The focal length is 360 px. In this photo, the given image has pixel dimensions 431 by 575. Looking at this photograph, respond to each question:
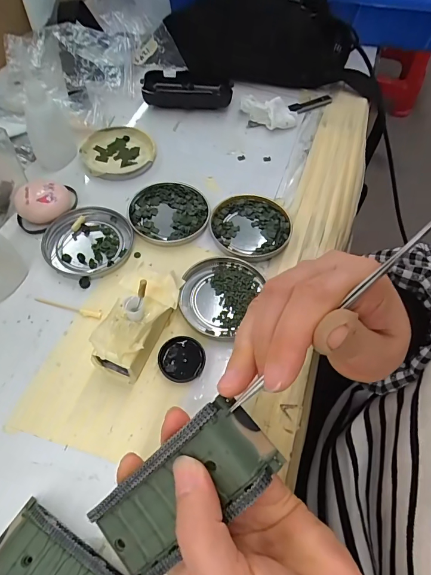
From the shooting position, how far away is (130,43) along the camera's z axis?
47.6 cm

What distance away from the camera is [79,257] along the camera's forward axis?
32.5cm

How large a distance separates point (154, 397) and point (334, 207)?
26.2 centimetres

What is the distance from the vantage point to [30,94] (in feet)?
1.08

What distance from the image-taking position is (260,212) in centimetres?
36.2

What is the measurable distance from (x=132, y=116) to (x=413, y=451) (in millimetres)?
448

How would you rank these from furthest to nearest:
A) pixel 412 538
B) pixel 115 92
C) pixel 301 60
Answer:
pixel 301 60
pixel 115 92
pixel 412 538

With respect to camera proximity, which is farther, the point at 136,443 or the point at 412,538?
the point at 136,443

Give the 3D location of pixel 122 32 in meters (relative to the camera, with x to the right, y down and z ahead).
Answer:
(-0.130, -0.357, 0.499)

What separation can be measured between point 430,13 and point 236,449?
69.4 cm

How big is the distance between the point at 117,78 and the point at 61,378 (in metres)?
0.39

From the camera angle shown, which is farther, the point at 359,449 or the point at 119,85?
the point at 119,85

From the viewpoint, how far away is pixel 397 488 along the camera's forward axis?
212 millimetres

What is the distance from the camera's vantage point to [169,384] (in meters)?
0.27

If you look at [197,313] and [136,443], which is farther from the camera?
[197,313]

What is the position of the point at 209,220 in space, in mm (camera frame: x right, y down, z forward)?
(-6, -66, 350)

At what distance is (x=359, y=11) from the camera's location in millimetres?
532

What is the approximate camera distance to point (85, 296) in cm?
30.6

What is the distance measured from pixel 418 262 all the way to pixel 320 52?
39.8cm

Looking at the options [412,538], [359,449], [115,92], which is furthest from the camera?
[115,92]

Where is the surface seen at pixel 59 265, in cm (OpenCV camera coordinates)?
(-14.0, -2.0, 32.1)

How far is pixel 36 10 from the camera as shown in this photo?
484 millimetres

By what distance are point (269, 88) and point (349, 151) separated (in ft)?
0.52
